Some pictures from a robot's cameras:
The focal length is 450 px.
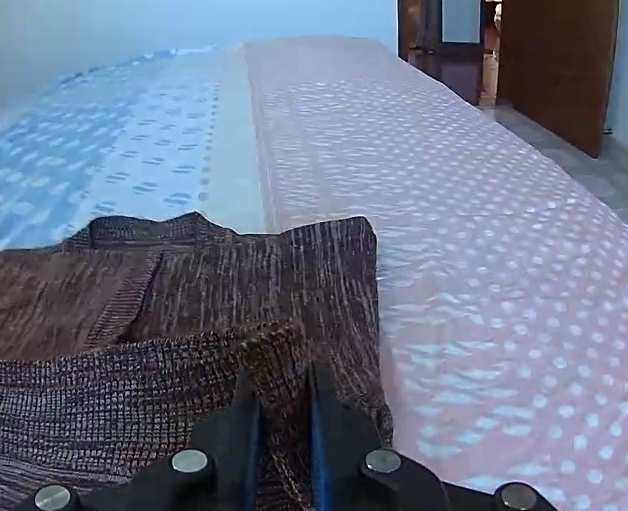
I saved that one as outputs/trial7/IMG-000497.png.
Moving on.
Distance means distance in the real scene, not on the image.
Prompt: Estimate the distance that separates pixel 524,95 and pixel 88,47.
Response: 253.9 cm

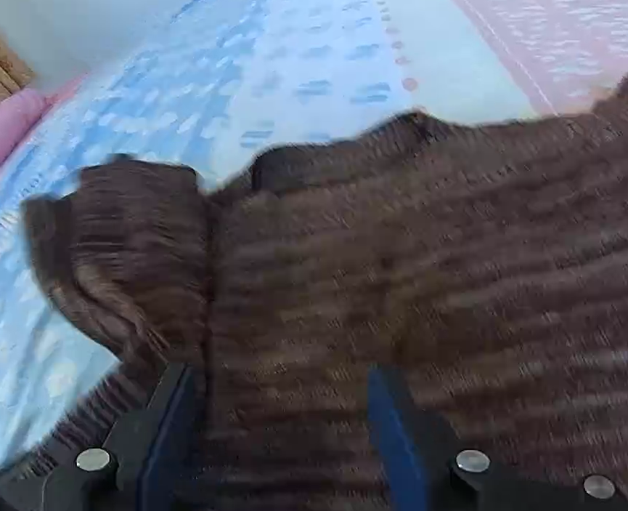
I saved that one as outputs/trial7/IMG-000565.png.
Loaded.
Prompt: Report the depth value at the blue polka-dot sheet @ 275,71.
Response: 40.0 cm

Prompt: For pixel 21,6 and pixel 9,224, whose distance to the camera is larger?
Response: pixel 21,6

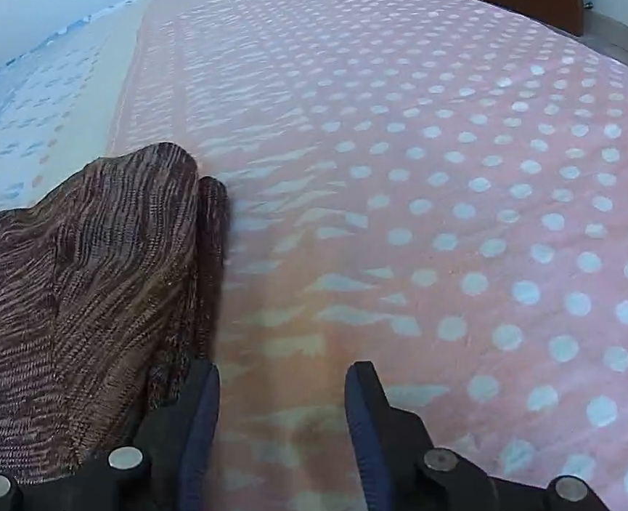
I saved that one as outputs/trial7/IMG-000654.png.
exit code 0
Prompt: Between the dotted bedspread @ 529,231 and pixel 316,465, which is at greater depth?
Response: the dotted bedspread @ 529,231

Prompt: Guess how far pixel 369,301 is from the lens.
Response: 16.1 cm

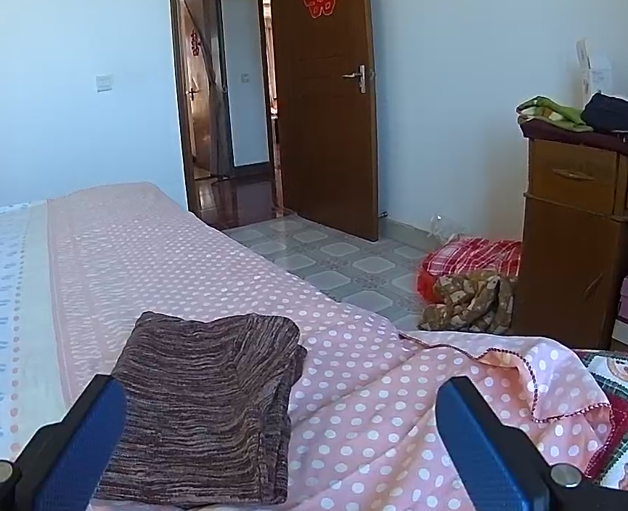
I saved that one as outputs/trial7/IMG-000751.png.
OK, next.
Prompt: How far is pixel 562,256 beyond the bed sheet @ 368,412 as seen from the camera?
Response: 76.8 cm

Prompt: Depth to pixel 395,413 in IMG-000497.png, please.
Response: 26.0 cm

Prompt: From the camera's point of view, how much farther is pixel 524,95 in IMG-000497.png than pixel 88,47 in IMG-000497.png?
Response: 53.1 cm

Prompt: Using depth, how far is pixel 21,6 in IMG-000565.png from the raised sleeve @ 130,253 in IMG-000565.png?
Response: 249.9 cm

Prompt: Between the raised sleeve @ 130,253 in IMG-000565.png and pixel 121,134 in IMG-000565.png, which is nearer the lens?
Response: the raised sleeve @ 130,253 in IMG-000565.png

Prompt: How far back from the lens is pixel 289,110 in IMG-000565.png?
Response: 33.1 cm

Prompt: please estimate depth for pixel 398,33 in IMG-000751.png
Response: 217.6 cm

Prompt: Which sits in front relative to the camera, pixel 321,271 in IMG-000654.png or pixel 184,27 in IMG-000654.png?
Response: pixel 321,271 in IMG-000654.png

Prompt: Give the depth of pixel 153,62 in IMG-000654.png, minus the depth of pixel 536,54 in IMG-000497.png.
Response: -176.4 cm

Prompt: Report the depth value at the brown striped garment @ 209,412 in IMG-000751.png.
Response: 39.8 cm

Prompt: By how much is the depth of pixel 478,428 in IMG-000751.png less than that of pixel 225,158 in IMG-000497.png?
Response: 47.6 cm

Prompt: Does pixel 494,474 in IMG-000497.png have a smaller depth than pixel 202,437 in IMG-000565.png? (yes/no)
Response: no

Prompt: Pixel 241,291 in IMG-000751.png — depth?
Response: 70.4 cm

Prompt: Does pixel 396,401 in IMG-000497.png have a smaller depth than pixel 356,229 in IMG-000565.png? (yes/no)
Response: no

